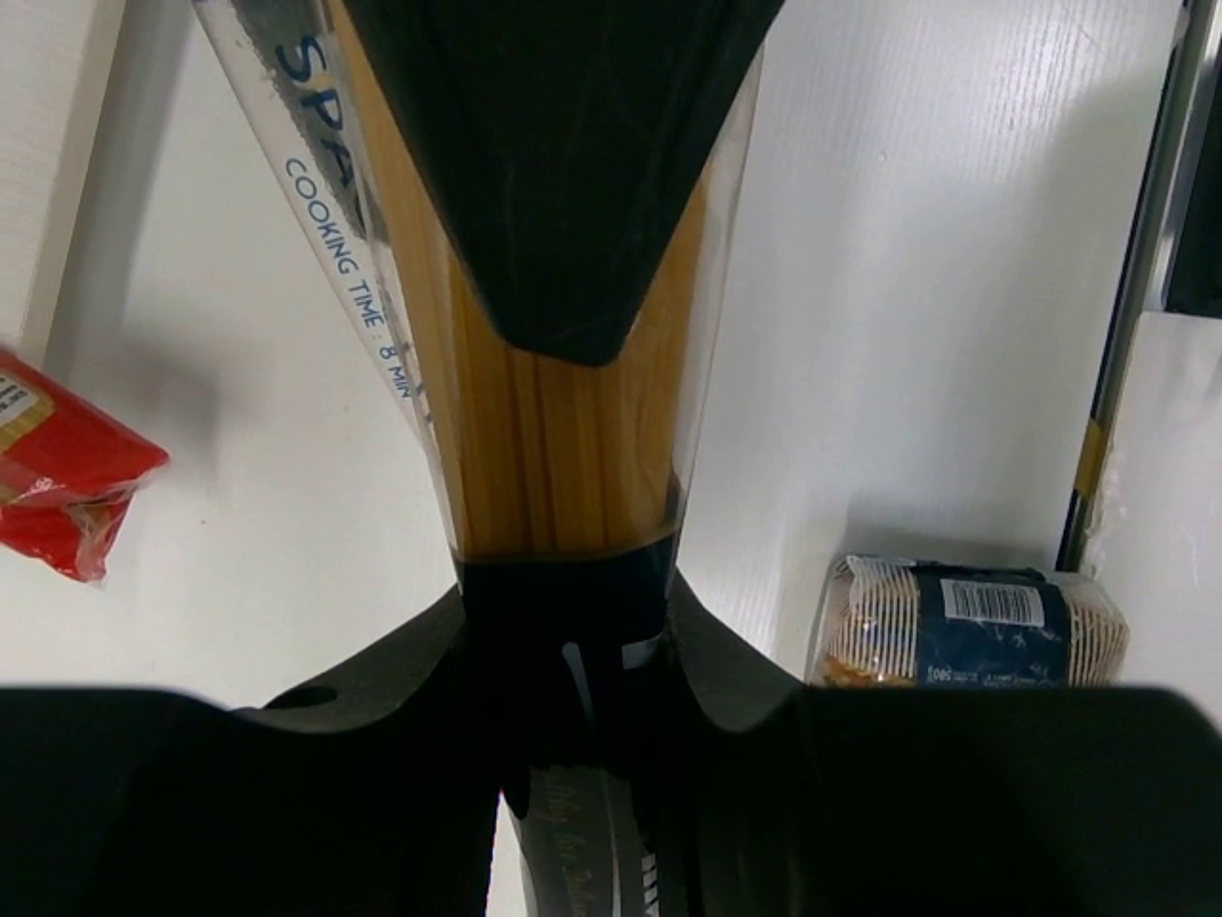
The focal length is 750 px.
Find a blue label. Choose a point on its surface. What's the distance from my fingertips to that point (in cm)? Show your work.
Where the fingertips would meet: pixel (580, 549), depth ≈ 14.9 cm
Blue label: pixel (995, 625), depth ≈ 32.4 cm
Forward = object depth − fingertip depth = 32.4 − 14.9 = 17.5 cm
Right of the fingertips ≈ 17.3 cm
Down from the fingertips ≈ 5.3 cm
Distance = √(forward² + right² + down²) = √(17.5² + 17.3² + 5.3²) = 25.2 cm
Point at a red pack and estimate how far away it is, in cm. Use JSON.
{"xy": [73, 467], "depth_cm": 31.3}
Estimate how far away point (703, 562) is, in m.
0.394
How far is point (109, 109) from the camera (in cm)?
39.0
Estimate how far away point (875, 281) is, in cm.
36.5
